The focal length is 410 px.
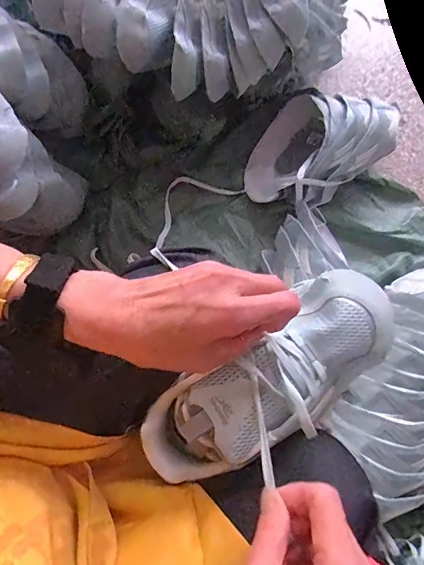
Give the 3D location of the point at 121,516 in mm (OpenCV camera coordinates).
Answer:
(-75, 195, 342)

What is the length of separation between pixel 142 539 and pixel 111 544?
2.3 centimetres

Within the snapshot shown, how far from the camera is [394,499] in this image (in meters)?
0.57

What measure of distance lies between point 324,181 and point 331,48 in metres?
0.25

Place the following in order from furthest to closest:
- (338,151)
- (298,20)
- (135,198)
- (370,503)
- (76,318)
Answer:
1. (135,198)
2. (338,151)
3. (298,20)
4. (370,503)
5. (76,318)

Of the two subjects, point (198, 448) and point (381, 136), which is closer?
point (198, 448)

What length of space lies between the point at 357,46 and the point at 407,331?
71.2 centimetres

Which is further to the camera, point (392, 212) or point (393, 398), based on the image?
point (392, 212)

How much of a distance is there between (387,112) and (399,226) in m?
0.21

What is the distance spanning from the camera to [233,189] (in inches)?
32.43

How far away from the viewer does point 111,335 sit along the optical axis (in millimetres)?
268

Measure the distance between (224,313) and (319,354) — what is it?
0.389ft

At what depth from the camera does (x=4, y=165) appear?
0.54 metres

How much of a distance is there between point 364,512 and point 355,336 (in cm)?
14.2

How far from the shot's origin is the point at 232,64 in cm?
60.4

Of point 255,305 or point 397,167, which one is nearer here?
point 255,305

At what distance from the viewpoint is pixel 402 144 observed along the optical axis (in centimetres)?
89.0

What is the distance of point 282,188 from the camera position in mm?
792

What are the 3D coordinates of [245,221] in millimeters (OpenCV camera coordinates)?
(68, -124, 834)

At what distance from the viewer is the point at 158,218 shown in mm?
847

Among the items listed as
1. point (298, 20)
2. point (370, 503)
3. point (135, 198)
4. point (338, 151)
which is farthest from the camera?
point (135, 198)

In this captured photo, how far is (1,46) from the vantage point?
599 millimetres

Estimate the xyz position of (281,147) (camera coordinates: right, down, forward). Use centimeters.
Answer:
(14.5, -28.2, 86.0)
